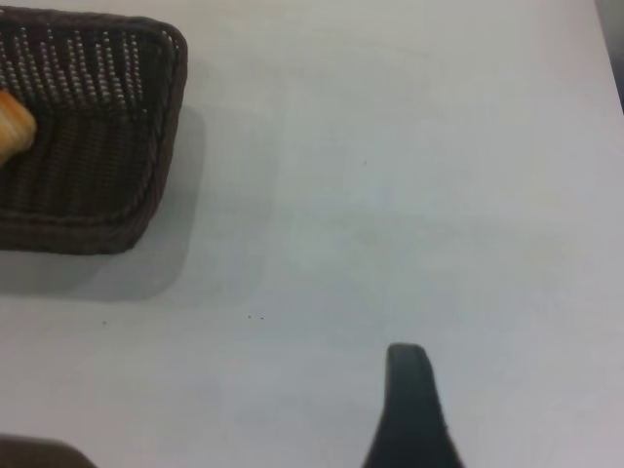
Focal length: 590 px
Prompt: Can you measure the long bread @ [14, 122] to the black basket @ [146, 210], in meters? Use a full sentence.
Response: The actual distance between the long bread @ [14, 122] and the black basket @ [146, 210] is close to 0.189 meters.

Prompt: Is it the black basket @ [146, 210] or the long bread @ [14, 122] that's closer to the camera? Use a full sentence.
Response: Depth-wise, of the black basket @ [146, 210] and the long bread @ [14, 122], the nearer is the black basket.

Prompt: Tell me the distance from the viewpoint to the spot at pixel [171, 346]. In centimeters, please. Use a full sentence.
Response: The z-distance from the camera to the spot at pixel [171, 346] is 43.9 centimeters.

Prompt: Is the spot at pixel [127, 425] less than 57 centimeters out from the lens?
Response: Yep

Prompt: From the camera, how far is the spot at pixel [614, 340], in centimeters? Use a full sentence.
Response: The camera is separated from the spot at pixel [614, 340] by 46.3 centimeters.

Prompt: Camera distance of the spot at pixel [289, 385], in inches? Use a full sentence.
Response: From the viewpoint of this photo, the spot at pixel [289, 385] is 16.9 inches away.

